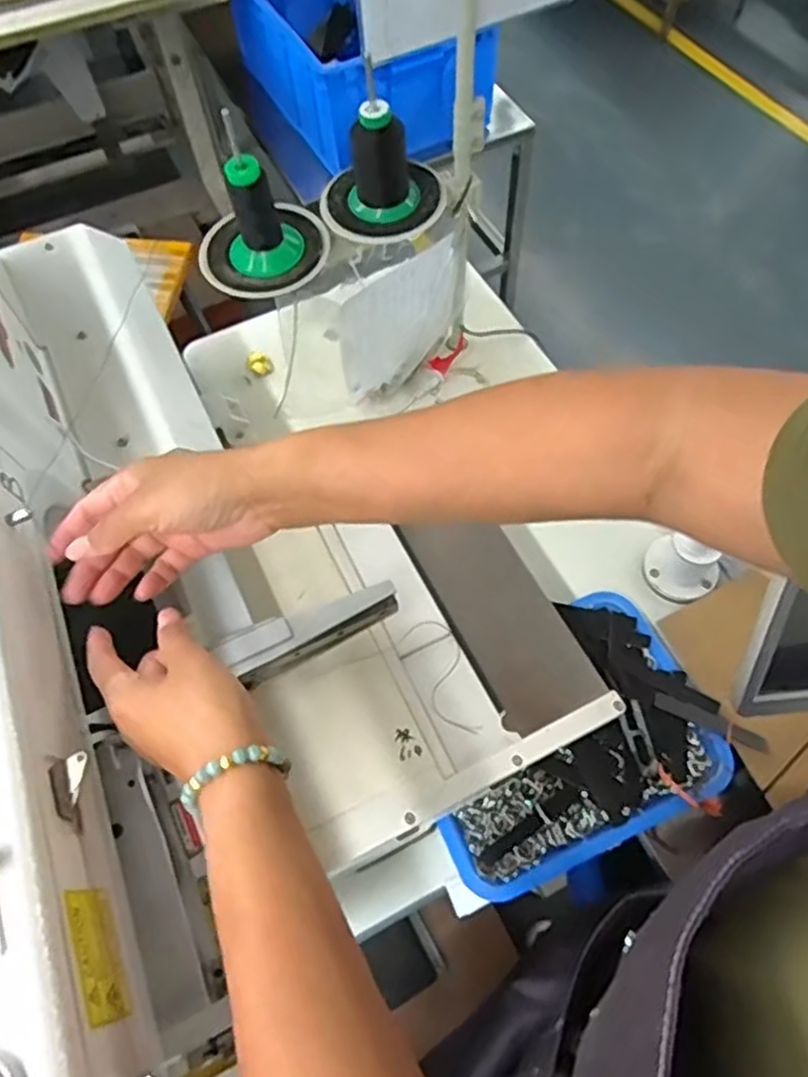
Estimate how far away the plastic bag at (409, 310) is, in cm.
84.1
